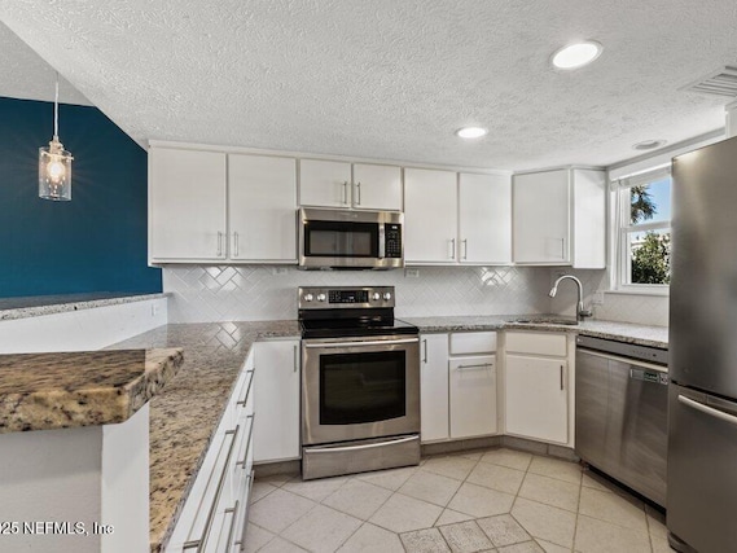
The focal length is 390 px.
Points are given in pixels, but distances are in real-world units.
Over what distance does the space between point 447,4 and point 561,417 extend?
8.34ft

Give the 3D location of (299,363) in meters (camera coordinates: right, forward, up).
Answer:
(-0.43, 2.50, -0.55)

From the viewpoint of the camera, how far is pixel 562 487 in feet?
7.54

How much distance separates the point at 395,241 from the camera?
288 centimetres

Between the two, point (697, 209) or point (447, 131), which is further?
point (447, 131)

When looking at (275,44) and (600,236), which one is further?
(600,236)

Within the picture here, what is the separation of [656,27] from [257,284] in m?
2.69

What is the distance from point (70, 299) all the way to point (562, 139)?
2.85 meters

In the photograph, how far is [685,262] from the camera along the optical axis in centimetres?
167

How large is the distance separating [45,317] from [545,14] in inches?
81.5

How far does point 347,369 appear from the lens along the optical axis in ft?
8.31

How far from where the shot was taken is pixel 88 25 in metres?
1.42

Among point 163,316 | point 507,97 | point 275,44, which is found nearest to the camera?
point 275,44

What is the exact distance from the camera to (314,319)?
9.82ft

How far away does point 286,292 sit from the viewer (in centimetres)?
305

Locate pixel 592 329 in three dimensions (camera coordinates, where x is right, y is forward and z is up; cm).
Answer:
(146, 246, -34)

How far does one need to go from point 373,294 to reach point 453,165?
4.01 feet

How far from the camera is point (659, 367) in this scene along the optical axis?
6.48 feet

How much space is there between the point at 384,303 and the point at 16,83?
9.30 ft

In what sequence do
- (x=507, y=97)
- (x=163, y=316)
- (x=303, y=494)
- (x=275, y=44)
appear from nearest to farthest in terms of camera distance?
(x=275, y=44), (x=507, y=97), (x=303, y=494), (x=163, y=316)

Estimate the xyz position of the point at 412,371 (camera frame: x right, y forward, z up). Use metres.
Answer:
(0.30, 2.62, -0.64)

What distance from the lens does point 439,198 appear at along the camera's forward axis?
3.07 m

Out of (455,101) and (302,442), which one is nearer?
(455,101)
